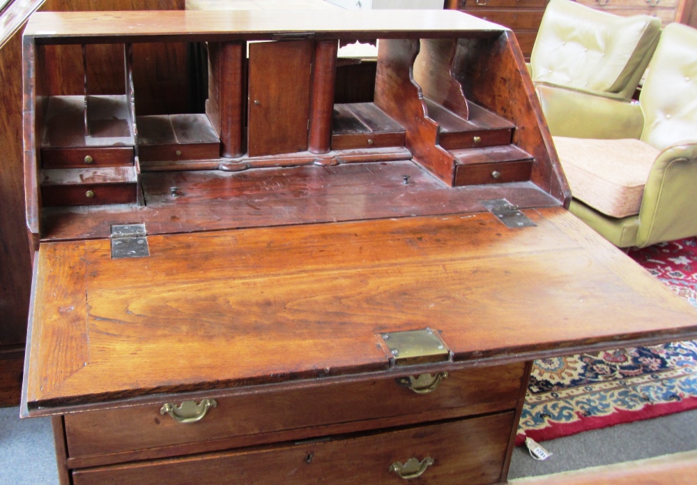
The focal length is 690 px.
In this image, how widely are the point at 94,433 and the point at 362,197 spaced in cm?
78

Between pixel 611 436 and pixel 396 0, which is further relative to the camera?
pixel 396 0

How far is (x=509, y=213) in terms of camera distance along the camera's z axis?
159cm

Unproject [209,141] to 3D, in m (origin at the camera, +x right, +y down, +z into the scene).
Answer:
(-0.34, -0.25, 1.70)

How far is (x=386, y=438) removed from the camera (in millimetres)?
1374

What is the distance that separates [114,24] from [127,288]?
2.27 ft

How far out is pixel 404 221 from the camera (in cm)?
152

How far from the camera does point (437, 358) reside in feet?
3.58

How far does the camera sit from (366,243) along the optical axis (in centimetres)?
141

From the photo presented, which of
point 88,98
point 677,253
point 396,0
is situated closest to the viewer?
point 88,98

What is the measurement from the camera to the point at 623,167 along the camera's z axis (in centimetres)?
280

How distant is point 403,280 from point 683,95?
2.36 meters

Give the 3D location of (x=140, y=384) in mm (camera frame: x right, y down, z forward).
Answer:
(-291, 199, 971)

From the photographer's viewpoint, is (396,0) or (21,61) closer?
(21,61)

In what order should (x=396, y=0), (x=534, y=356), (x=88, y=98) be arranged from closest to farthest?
(x=534, y=356) < (x=88, y=98) < (x=396, y=0)

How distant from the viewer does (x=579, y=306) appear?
1245 millimetres

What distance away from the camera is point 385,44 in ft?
6.43

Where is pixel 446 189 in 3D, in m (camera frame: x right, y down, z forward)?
(0.24, -0.13, 1.70)

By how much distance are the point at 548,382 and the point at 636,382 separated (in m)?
0.29

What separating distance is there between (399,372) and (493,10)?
176 inches

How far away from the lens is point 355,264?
132 cm

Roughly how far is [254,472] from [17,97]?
1065 millimetres

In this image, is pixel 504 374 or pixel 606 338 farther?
pixel 504 374
